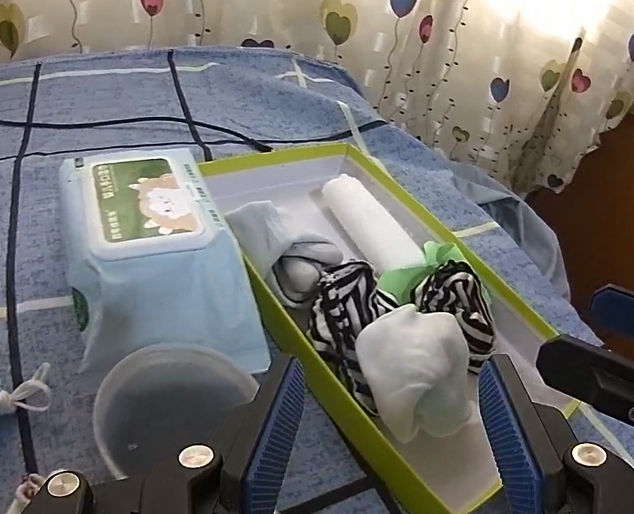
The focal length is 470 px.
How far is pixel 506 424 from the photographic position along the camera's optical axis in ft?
0.29

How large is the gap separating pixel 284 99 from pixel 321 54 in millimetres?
240

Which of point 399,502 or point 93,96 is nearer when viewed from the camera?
point 399,502

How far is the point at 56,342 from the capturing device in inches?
9.09

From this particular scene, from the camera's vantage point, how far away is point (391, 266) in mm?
314

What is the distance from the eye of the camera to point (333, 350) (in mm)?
240

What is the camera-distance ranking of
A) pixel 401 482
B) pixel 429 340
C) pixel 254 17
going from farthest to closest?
pixel 254 17
pixel 429 340
pixel 401 482

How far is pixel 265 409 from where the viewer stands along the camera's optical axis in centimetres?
9.5

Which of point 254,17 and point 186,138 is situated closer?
point 186,138

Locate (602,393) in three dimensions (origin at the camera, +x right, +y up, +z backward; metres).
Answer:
(0.084, -0.042, -0.115)

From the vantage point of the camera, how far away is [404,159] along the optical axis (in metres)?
0.47

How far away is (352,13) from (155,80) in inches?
12.34

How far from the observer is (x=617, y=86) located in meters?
0.74

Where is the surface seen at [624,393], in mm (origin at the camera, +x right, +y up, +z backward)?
(88, -41, -109)

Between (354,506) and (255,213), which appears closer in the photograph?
(354,506)

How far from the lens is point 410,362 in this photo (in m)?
0.22

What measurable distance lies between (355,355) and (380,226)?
0.13m

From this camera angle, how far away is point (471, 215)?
16.50 inches

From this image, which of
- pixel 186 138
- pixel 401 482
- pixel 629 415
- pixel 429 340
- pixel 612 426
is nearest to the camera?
pixel 629 415

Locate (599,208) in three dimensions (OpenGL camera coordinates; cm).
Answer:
(63.7, 11.1, -91.1)

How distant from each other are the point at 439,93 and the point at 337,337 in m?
0.70

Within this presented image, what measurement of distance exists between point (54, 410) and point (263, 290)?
135 mm

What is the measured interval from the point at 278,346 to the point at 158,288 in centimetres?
8.5
